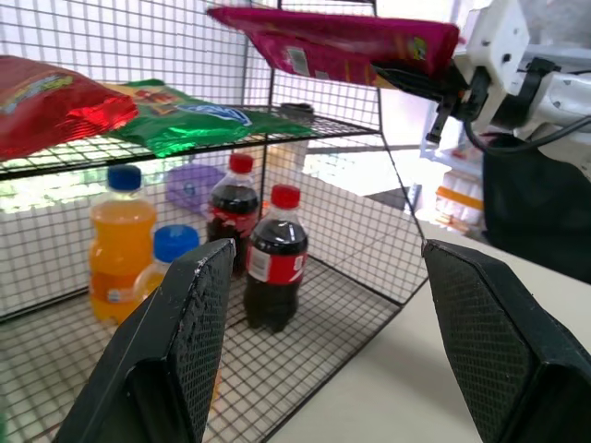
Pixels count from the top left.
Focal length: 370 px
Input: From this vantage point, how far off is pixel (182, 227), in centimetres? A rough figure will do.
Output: 24 centimetres
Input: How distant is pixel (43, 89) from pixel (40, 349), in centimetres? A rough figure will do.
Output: 25 centimetres
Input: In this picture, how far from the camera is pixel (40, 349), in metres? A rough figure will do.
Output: 0.31 metres
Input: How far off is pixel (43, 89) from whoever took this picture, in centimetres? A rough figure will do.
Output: 17 centimetres
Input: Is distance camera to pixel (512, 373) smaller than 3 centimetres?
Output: no
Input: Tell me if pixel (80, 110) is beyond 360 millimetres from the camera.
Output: no
